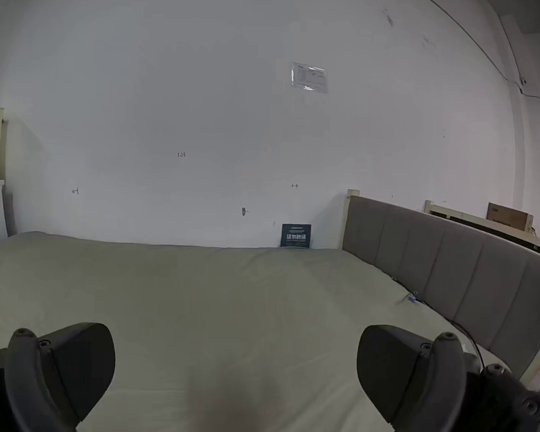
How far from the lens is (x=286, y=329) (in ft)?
1.681

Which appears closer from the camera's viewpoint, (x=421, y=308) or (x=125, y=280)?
(x=421, y=308)

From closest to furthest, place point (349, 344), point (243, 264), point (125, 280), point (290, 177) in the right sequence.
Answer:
point (349, 344)
point (125, 280)
point (243, 264)
point (290, 177)

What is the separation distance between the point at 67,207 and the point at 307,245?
144.7 centimetres

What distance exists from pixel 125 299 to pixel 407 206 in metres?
1.747

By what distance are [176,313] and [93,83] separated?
126.1 cm

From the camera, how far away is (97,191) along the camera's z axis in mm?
919

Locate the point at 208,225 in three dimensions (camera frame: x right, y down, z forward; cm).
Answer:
(-32.0, 5.2, 111.5)

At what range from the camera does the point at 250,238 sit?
3.893ft

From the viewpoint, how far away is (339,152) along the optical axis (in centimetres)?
122.0

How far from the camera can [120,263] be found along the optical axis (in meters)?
0.727

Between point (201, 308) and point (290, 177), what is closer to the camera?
point (201, 308)

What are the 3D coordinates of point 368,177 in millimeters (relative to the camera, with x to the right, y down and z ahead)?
(634, -241, 1303)

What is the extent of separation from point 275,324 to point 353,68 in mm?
1456

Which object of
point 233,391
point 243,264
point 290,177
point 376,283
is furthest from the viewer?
point 290,177

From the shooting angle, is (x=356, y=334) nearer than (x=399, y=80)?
Yes

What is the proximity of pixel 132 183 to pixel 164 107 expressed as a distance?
0.432 m

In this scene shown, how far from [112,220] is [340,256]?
4.007 ft

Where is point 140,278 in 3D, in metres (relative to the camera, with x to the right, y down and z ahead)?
(-0.447, 0.221, 0.650)

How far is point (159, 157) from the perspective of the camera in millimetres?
981

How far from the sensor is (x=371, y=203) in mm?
1009

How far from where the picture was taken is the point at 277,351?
1.428 feet

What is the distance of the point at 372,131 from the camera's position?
4.098 feet
